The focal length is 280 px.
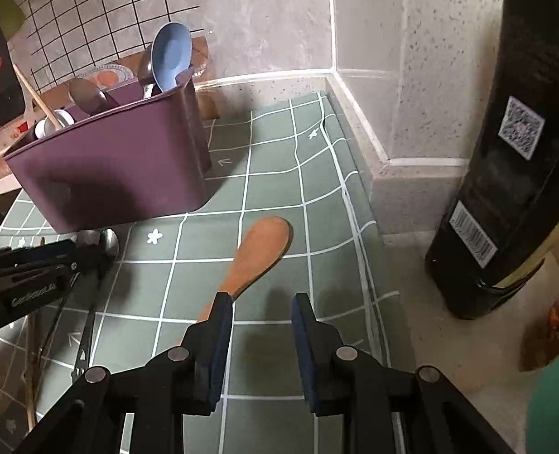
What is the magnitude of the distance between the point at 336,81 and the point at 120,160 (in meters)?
0.235

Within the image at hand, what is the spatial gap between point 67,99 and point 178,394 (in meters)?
0.437

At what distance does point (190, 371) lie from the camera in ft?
0.229

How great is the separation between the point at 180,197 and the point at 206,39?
203 mm

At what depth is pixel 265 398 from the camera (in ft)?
0.429

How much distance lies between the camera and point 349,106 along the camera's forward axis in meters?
0.231

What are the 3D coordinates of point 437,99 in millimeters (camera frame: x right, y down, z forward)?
(95, -75, 134)

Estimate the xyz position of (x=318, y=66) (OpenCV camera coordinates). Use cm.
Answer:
(5.0, -19.4, 29.6)

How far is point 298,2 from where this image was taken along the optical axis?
0.773 feet

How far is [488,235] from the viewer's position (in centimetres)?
11.1

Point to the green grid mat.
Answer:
(286, 175)

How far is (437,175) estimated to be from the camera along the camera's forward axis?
6.41 inches

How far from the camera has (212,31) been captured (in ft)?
0.848

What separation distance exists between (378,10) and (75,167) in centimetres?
24.7

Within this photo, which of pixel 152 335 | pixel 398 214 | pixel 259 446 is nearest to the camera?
pixel 259 446

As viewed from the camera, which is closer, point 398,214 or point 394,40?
point 394,40

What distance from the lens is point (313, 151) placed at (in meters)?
0.247

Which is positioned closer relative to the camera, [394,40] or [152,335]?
[394,40]

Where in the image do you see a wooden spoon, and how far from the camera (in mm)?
(261,254), 192 mm
